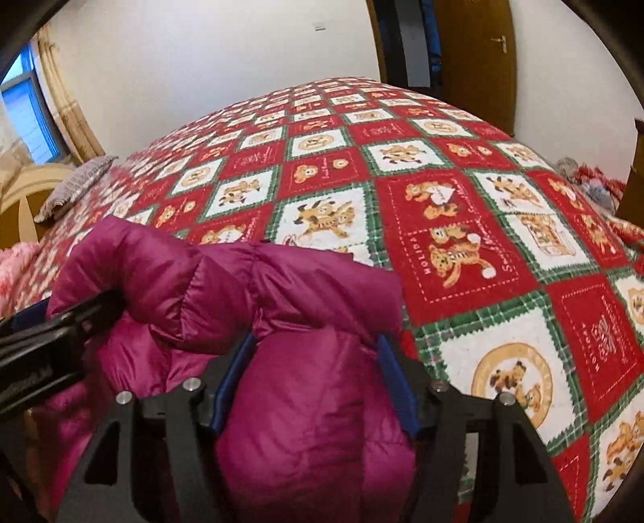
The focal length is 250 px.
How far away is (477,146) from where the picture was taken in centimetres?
22.4

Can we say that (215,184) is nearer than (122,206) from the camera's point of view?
Yes

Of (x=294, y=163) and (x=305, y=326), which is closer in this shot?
(x=305, y=326)

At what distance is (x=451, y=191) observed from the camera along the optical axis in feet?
0.57

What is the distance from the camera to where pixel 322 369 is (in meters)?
0.08

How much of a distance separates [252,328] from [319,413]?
2.51 inches

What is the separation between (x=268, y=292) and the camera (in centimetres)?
11.9

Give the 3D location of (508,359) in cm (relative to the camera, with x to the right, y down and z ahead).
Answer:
(9.3, 4.1, 8.7)

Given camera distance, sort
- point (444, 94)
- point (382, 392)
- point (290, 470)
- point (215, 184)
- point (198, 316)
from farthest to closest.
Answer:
point (444, 94), point (215, 184), point (198, 316), point (382, 392), point (290, 470)

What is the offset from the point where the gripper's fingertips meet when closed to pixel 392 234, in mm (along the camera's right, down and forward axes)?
(50, -63, 27)

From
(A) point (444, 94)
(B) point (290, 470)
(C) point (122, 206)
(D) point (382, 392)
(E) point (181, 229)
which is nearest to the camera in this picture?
(B) point (290, 470)

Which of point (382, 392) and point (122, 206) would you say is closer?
point (382, 392)

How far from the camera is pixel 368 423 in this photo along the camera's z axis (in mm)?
73

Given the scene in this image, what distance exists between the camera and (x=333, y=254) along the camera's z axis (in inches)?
4.88

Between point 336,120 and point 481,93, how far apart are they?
195.2 centimetres

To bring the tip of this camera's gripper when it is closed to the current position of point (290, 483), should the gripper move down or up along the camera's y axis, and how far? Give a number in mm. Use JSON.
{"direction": "down", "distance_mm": 21}

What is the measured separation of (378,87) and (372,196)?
0.59 metres

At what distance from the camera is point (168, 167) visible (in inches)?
15.92

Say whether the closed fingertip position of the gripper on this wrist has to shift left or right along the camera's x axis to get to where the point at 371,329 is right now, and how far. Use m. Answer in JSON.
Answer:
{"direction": "right", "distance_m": 0.025}

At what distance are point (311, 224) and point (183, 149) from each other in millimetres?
516

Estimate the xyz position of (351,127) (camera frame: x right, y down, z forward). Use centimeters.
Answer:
(5.3, -21.8, 31.8)

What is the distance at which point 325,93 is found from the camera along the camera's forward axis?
22.22 inches

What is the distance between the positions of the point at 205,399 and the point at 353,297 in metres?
0.08

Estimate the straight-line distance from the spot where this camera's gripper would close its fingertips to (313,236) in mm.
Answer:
78

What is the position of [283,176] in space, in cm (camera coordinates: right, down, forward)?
(-3.5, -10.6, 25.1)

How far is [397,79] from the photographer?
232.2 centimetres

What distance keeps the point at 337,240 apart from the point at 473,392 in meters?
0.12
